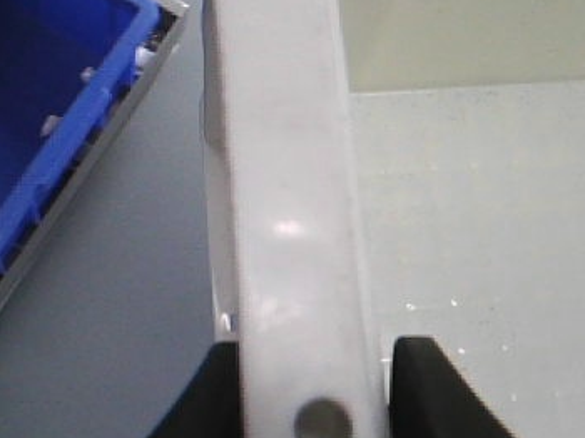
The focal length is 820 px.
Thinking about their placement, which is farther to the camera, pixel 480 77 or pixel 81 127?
pixel 81 127

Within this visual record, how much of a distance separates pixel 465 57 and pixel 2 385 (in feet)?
2.879

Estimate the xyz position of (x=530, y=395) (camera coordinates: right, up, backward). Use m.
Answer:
(0.090, -0.066, -0.311)

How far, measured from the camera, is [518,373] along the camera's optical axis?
31.1 cm

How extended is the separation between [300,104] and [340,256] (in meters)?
0.020

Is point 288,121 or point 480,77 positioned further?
point 480,77

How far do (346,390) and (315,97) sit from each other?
3.4 centimetres

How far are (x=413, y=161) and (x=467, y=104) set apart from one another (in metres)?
0.032

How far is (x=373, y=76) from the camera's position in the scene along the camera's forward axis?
33.4 cm

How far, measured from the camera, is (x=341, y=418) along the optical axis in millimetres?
88

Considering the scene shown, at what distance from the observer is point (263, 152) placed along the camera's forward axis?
0.316ft

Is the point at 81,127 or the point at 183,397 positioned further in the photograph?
the point at 81,127

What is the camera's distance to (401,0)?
10.75 inches

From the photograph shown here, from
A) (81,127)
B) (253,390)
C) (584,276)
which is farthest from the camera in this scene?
(81,127)

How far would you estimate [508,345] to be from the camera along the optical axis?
312mm

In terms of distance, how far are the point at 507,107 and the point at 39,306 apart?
2.828ft

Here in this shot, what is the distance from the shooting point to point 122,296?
3.573 feet

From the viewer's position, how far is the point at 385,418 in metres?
0.097

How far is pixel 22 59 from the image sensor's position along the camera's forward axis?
1.082 m

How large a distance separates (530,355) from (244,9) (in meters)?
0.240

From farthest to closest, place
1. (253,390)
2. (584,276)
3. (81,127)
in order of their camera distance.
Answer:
(81,127) > (584,276) > (253,390)

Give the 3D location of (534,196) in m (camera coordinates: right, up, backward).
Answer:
(0.094, 0.009, -0.318)

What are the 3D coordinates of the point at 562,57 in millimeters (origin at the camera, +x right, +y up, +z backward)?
(106, 63, -319)
